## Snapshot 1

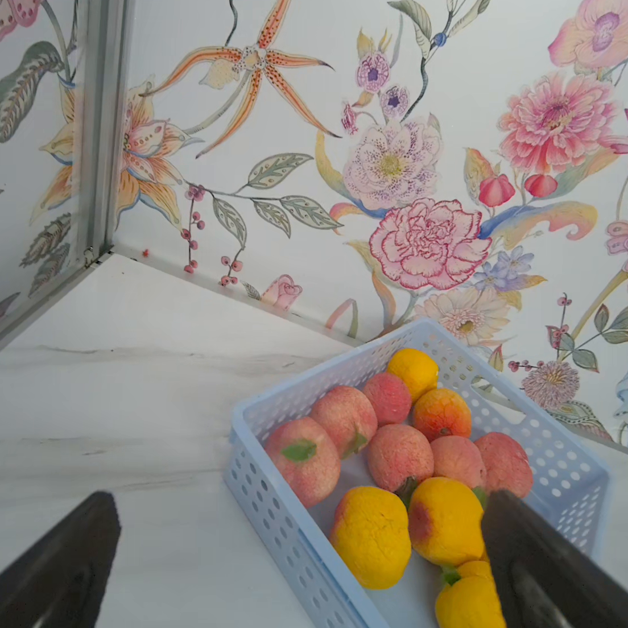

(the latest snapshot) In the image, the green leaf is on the left.
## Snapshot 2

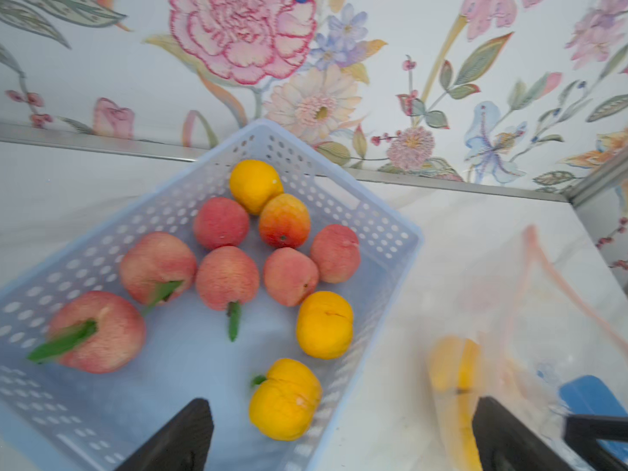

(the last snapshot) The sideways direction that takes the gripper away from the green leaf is right.
